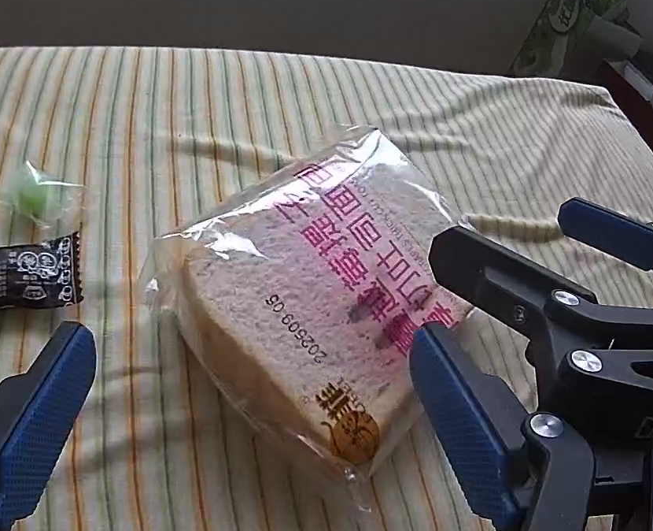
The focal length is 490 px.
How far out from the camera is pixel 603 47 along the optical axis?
2.382ft

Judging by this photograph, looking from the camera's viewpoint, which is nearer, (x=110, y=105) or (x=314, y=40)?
(x=110, y=105)

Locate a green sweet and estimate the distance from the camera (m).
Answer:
(38, 197), 0.153 m

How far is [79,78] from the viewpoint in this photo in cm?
20.1

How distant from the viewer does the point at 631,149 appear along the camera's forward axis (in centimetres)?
34.9

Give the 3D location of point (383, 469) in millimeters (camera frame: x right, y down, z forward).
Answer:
(21, 70, 154)

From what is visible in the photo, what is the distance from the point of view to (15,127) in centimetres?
17.5

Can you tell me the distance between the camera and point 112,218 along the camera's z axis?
0.558 feet

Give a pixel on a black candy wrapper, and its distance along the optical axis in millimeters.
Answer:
[14, 276], 135 millimeters

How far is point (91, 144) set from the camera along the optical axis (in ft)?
0.605

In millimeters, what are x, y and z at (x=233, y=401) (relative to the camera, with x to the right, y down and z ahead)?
(-26, 40, 136)

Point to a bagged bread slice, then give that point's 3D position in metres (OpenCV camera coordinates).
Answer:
(302, 295), at (-0.007, 0.008, 0.135)

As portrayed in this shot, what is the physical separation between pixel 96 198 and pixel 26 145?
44 mm

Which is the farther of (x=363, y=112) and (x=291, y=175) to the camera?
(x=363, y=112)

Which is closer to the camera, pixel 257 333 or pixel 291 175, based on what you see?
pixel 257 333

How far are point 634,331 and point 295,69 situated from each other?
0.222 meters

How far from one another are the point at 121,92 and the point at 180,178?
6.1 cm

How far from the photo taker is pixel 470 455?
8.7 centimetres

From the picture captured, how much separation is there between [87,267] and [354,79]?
18.8cm

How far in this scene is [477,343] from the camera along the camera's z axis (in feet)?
0.643
